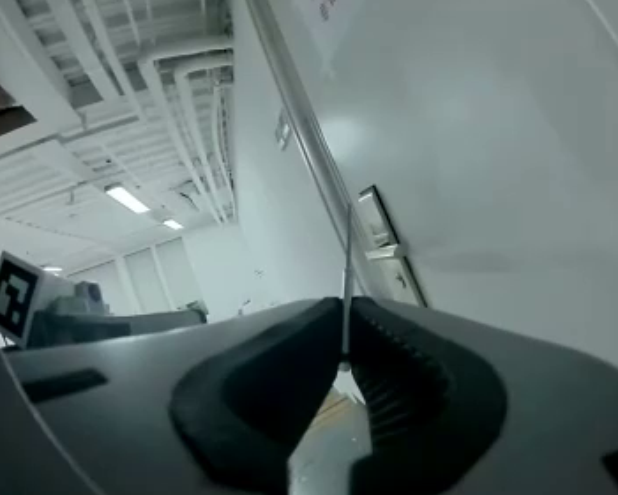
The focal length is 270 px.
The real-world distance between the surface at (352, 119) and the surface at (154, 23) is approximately 156 cm.
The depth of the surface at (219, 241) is 602 cm.
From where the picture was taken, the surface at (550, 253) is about 23 cm away.
